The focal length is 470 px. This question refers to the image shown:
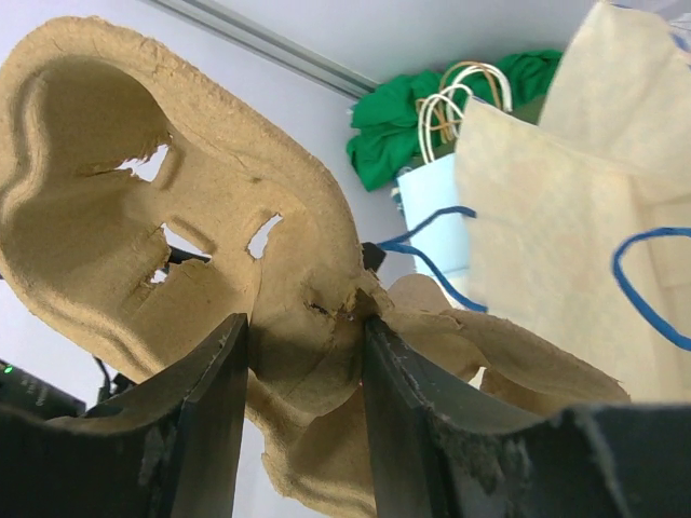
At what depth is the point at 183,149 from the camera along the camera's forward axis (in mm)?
146

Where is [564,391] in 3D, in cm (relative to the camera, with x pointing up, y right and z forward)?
(-3.6, 5.9, 13.1)

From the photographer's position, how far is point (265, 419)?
13.8 cm

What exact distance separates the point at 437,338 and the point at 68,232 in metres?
0.119

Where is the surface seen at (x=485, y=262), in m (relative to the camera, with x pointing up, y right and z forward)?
(-0.003, 0.102, 0.353)

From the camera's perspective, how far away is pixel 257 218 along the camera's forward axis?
0.489 feet

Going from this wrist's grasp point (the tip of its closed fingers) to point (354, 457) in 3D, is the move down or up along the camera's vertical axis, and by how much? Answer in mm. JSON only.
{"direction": "down", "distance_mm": 40}

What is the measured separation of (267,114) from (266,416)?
0.629 meters

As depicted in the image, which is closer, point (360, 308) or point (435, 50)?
point (360, 308)

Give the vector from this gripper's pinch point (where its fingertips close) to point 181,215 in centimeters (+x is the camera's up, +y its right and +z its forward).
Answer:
(3.5, -4.3, 0.8)

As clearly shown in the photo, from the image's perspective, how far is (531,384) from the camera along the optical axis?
13.2 cm

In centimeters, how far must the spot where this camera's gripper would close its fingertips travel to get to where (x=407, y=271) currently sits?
64.7

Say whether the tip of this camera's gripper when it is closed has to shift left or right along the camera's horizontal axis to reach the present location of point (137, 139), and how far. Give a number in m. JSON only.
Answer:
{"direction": "left", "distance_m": 0.051}

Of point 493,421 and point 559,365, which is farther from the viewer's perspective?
point 559,365

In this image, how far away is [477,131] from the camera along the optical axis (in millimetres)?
351

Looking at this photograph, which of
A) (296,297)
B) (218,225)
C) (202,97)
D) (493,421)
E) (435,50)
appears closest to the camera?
(493,421)

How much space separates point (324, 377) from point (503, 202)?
0.855ft

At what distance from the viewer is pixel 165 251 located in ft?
0.549

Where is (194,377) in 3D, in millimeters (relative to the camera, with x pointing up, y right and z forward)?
(-24, -31, 92)

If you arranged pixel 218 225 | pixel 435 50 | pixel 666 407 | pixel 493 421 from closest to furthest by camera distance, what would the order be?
1. pixel 666 407
2. pixel 493 421
3. pixel 218 225
4. pixel 435 50

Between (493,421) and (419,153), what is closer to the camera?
(493,421)

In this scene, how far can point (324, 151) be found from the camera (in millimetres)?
754

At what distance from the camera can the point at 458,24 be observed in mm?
611

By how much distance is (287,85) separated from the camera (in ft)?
2.367

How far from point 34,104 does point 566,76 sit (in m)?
0.297

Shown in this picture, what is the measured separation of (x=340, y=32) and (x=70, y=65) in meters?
0.620
